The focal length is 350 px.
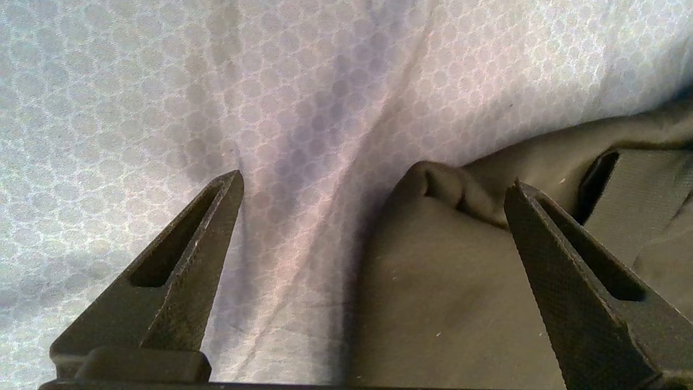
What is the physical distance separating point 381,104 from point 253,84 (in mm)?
48

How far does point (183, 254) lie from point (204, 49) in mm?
72

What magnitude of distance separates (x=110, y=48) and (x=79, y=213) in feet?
0.178

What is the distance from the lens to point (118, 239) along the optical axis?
0.123 metres

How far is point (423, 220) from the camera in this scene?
0.434 feet

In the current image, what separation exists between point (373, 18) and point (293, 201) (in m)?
0.076

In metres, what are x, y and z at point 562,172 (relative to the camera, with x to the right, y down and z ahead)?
(0.103, -0.014, 0.169)

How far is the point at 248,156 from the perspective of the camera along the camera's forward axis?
0.428ft

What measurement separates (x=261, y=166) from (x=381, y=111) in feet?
0.166

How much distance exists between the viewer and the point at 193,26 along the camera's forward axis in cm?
11.4

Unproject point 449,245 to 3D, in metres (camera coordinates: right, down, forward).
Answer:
(0.041, 0.018, 0.140)

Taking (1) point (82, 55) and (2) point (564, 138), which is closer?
(1) point (82, 55)

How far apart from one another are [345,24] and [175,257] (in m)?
0.099

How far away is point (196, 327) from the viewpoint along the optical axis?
0.291 ft

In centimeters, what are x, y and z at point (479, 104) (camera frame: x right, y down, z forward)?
(6.0, -4.4, 15.9)

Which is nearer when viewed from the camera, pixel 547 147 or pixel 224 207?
pixel 224 207

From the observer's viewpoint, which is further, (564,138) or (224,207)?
(564,138)

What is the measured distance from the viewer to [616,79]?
0.183 m

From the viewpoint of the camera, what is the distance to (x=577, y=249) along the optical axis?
0.091 metres

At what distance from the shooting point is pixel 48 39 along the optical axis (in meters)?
0.104

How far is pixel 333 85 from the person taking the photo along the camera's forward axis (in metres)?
0.132
